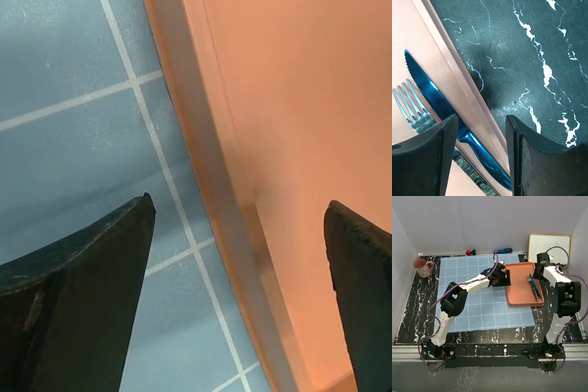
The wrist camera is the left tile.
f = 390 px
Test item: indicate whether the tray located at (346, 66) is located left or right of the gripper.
right

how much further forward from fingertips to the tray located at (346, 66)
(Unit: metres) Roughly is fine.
around 0.07 m

